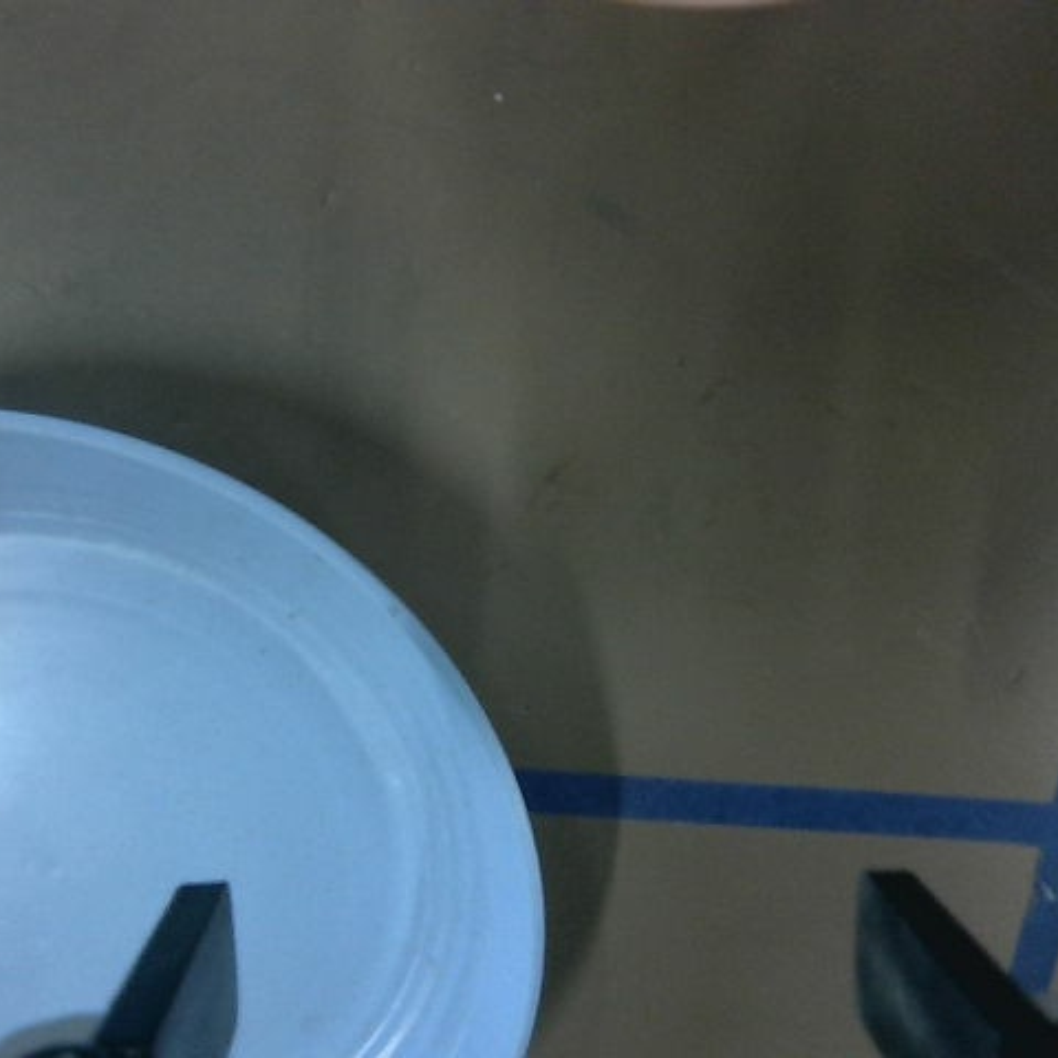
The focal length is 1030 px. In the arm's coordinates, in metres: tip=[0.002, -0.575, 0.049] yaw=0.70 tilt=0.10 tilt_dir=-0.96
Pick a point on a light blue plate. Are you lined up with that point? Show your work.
Light blue plate: at (69, 682)
Going straight down, the gripper lands at: (528, 808)
Error right in the picture ≈ -0.088 m
Error up in the picture ≈ 0.022 m
Picture right, in the arm's axes = (cos(yaw), sin(yaw)) = (cos(0.70), sin(0.70)) = (0.765, 0.644)
Picture up, in the arm's axes = (-sin(yaw), cos(yaw)) = (-0.644, 0.765)
Move = error right × picture right + error up × picture up = -0.088 × (0.765, 0.644) + 0.022 × (-0.644, 0.765) = (-0.081, -0.040) m
Target = tip + move = (0.002, -0.575) + (-0.081, -0.040) = (-0.079, -0.615) m
Distance to move = √((-0.081)² + (-0.040)²) = 0.090 m
Lined up (within 0.02 m)? 0.090 ≥ 0.02, so no
